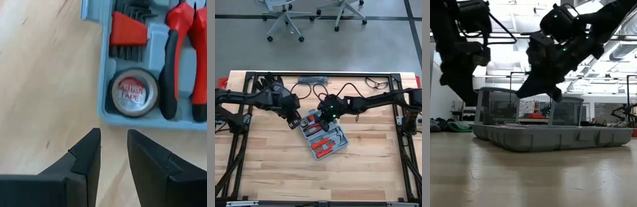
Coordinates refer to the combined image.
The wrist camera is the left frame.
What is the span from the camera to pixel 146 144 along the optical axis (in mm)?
86

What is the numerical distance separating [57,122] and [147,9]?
134 mm

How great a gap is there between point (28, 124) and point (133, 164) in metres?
0.109

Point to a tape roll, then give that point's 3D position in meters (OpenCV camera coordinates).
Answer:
(133, 94), at (0.027, -0.009, 0.171)

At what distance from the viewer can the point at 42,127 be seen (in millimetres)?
166

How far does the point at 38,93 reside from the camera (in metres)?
0.165

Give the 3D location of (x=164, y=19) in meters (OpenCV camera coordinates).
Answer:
(0.058, -0.081, 0.181)

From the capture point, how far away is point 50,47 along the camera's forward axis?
0.549 ft

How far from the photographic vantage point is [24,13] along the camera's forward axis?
163mm

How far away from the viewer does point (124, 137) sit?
0.595 feet

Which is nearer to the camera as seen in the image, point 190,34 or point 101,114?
point 101,114

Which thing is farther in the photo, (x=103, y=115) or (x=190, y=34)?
(x=190, y=34)

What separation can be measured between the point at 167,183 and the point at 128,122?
0.337 feet

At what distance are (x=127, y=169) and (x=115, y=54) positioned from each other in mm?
110

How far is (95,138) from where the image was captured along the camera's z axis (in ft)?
0.301

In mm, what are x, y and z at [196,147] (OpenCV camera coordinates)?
(97, 47, 197)

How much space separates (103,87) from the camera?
0.156 meters
